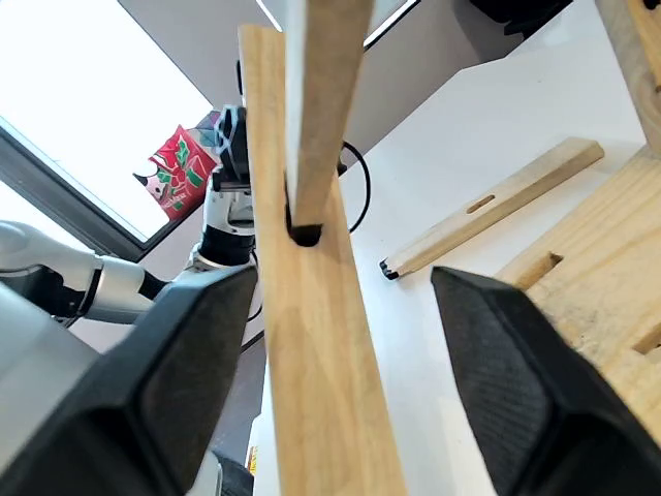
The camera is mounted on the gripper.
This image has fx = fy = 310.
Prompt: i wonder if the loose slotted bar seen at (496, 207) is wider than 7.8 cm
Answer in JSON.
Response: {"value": false}

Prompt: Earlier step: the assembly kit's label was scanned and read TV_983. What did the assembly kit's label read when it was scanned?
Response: TV_983

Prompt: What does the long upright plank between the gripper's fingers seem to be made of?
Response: It seems to be made of light-coloured wood.

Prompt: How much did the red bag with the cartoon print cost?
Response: The photo doesn't show what the bag cost, so I can't tell.

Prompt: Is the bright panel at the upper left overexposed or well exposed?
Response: Overexposed

